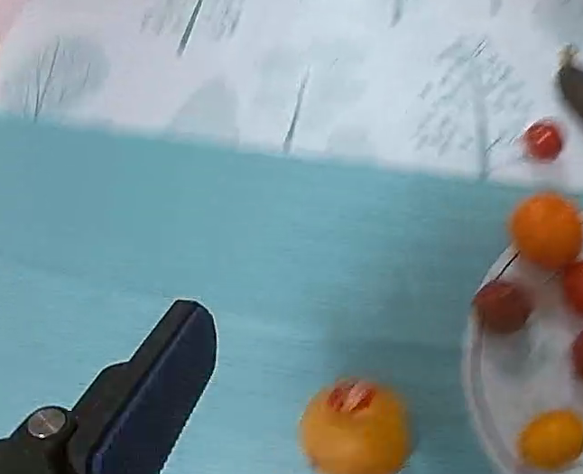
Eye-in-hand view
(1) How far from the camera would you say the point at (277, 161) is? Roughly is fine.
Solution: Close to 34 cm.
(2) Determine whether the point at (340, 248) is located at a distance greater than 70 cm from the camera. Answer yes or no.
Solution: no
(3) the point at (39, 75) vs the point at (548, 170), which is further away
Solution: I'd go with the point at (39, 75).
(4) Checking: how far is the point at (287, 36) from my camera right now? Roughly is fine.
Solution: The depth is 39 cm.
